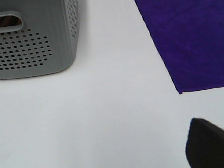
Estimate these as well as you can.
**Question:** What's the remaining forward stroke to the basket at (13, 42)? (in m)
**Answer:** 0.288 m forward.

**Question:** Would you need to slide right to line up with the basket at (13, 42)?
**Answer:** no

